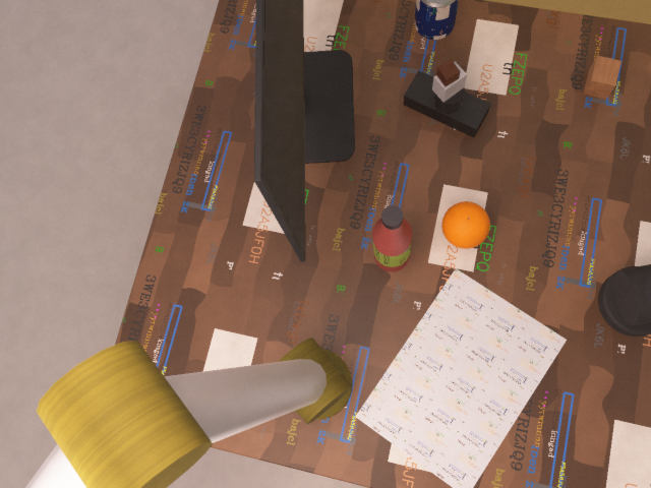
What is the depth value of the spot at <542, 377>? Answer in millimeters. 1070
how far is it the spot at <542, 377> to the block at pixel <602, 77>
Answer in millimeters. 516
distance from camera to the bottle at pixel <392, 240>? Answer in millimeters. 975
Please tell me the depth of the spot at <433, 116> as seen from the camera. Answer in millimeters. 1188
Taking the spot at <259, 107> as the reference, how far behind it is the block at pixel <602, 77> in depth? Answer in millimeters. 411
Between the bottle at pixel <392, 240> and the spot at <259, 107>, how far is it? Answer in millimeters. 334
